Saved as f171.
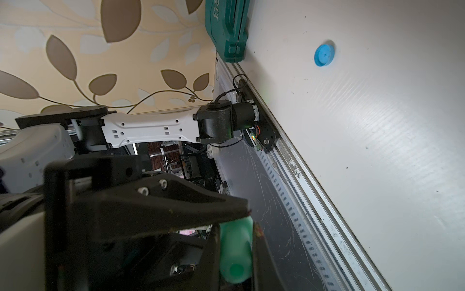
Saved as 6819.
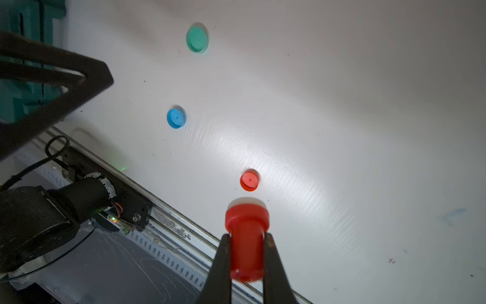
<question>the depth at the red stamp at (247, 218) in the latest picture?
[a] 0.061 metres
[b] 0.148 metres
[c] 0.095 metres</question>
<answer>[c] 0.095 metres</answer>
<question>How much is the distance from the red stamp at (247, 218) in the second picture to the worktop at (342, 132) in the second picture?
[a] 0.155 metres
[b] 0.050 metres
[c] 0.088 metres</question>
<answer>[a] 0.155 metres</answer>
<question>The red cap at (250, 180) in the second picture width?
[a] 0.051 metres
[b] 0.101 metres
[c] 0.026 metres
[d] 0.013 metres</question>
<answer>[c] 0.026 metres</answer>
